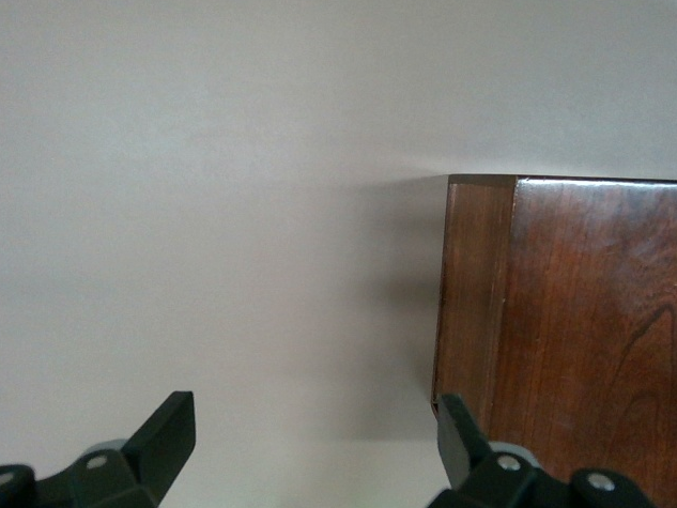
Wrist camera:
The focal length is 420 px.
Query: Guess how far the box located at column 573, row 319 is from the lens. Answer in centimeters. Return JSON.
Result: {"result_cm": 38.4}
Query: Work out how far the point at column 137, row 459 is from the camera's viewpoint. Answer in centimeters. Return JSON.
Result: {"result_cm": 11.3}
Query: Let me know the depth of the point at column 215, row 133. Answer in centimeters. Return JSON.
Result: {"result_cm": 55.6}
Query: Is the point at column 233, row 87 more in the foreground than the point at column 522, row 237? Return JSON.
Result: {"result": false}
